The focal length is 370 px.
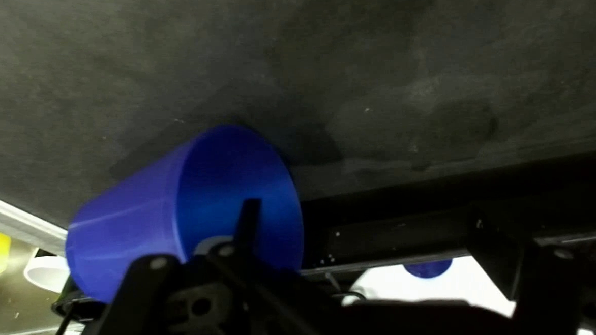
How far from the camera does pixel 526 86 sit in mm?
153

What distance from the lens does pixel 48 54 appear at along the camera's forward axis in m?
0.14

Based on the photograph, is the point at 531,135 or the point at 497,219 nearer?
the point at 497,219

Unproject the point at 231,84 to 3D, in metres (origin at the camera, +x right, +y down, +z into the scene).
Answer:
(-0.027, -0.034, 0.152)

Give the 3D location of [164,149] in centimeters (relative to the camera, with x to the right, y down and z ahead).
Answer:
(-6.8, -0.9, 18.8)

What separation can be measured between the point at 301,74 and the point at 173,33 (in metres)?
0.05

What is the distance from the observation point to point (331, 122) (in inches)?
6.68

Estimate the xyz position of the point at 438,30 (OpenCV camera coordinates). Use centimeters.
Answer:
(4.9, -4.8, 13.2)

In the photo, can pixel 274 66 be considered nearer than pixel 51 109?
Yes

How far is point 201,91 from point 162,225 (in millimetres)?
58

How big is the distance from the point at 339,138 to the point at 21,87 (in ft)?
0.46

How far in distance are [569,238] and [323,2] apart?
0.461 feet

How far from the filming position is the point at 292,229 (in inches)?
7.27

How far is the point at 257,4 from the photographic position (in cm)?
12.5

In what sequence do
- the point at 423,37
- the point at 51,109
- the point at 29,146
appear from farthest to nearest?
the point at 29,146
the point at 51,109
the point at 423,37

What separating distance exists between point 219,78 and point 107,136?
2.79 inches

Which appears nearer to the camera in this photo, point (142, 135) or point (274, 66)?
point (274, 66)

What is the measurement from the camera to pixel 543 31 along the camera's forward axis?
0.434ft

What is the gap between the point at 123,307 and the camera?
8.8cm

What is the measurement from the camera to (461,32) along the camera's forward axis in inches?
5.22

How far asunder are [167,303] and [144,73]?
0.09 m

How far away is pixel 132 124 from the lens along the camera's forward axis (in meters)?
0.17

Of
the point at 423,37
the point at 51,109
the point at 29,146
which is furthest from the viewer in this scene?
the point at 29,146
